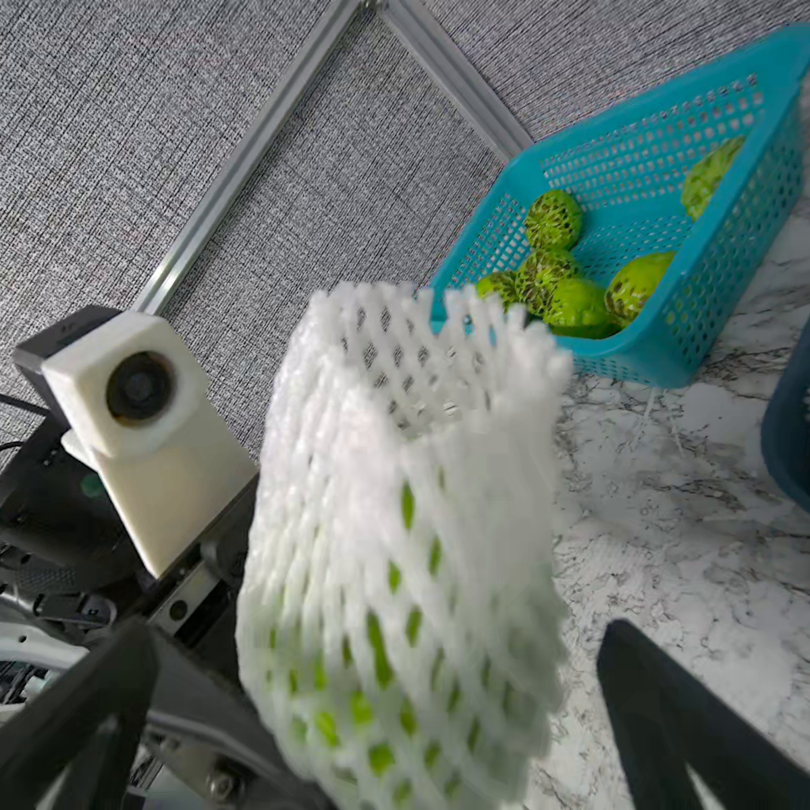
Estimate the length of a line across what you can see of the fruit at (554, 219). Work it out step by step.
Physical size ≈ 6.9 cm
Edges: (525, 221), (583, 218)
Apparent size = √((583 - 525)² + (221 - 218)²) = 58 px
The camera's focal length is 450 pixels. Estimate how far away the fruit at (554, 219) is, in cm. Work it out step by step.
Depth = focal length · physical size / apparent size = 450 · 6.9 / 58 = 53.5 cm
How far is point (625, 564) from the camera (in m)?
0.335
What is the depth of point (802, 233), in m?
0.356
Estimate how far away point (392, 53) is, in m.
0.742
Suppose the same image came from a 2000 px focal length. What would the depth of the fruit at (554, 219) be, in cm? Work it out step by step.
Depth = focal length · physical size / apparent size = 2000 · 6.9 / 58 = 237.9 cm
